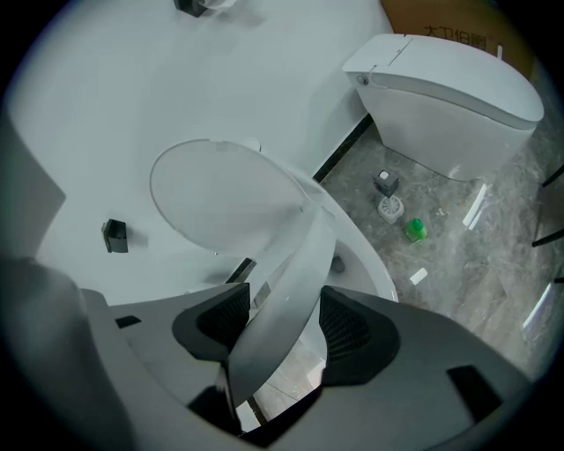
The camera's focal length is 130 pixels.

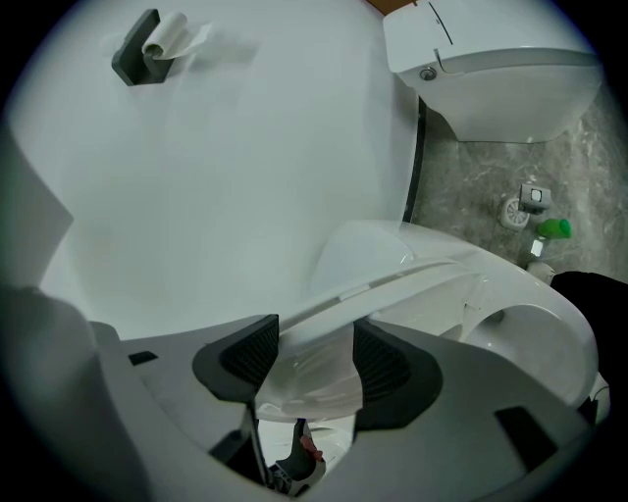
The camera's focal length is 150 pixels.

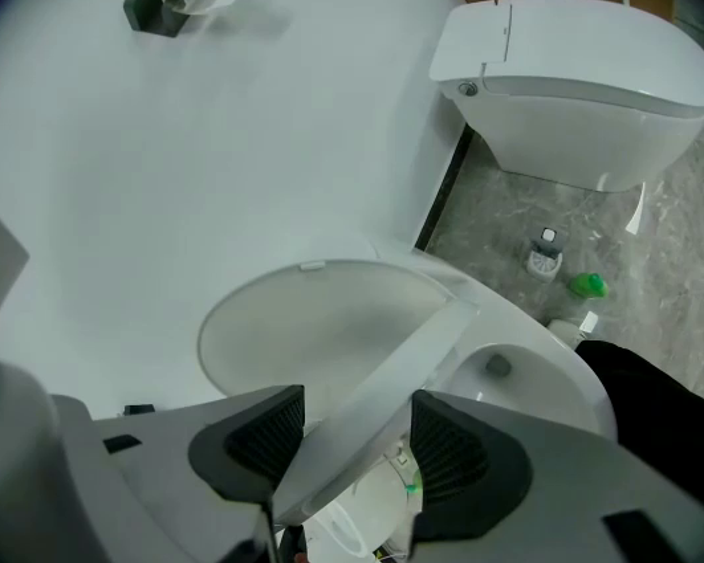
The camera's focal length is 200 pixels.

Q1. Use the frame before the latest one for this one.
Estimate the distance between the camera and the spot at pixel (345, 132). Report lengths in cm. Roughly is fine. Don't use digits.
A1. thirty-seven centimetres

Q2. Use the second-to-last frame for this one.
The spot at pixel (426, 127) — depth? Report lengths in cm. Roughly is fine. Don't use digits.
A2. fifty-four centimetres

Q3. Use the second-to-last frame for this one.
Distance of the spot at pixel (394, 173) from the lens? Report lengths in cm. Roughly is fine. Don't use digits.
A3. fifty-three centimetres

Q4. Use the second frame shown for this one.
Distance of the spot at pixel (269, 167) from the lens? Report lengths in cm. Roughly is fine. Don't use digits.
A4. thirty-two centimetres

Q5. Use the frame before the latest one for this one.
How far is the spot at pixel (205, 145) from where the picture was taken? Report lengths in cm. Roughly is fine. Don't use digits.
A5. twenty-three centimetres

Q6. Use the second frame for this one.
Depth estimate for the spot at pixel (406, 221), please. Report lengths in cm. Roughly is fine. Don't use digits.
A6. sixty-seven centimetres

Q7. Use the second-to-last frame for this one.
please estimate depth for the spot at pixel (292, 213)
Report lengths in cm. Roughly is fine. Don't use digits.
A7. thirty-eight centimetres

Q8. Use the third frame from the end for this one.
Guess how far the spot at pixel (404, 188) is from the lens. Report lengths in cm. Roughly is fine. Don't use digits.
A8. fifty-two centimetres

